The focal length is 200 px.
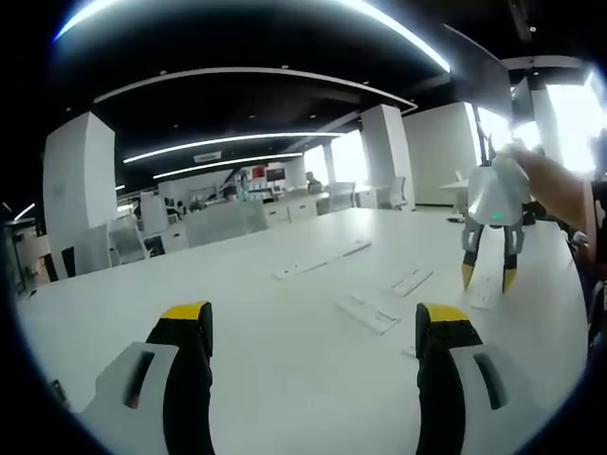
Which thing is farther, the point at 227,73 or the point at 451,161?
the point at 451,161

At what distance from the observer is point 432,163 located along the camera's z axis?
13.022ft

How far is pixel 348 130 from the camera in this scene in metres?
4.823

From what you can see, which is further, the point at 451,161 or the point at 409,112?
the point at 409,112

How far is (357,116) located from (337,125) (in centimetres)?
62.1

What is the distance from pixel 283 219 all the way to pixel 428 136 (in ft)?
13.032

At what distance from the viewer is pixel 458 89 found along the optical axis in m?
2.533

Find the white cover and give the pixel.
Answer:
[485, 282]

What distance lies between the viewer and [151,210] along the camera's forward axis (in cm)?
169.6

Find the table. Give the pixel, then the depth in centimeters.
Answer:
[237,379], 15.8 centimeters

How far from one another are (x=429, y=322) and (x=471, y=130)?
15.683ft

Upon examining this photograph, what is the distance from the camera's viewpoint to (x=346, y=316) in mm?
261

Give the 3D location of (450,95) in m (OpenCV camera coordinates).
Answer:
(2.988, -2.718, 2.841)

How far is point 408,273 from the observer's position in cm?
34.2

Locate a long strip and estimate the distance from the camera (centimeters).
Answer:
(322, 262), 47.7 centimeters

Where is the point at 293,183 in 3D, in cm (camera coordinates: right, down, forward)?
(-47.0, -104.9, 531.6)

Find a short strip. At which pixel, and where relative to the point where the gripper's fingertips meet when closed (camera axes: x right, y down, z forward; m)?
(413, 282), offset (0.181, 0.053, 0.184)

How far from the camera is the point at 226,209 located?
100.4cm

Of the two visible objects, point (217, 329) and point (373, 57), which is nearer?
point (217, 329)

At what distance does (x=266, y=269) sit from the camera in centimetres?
47.8

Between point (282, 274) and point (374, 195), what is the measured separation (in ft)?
9.707
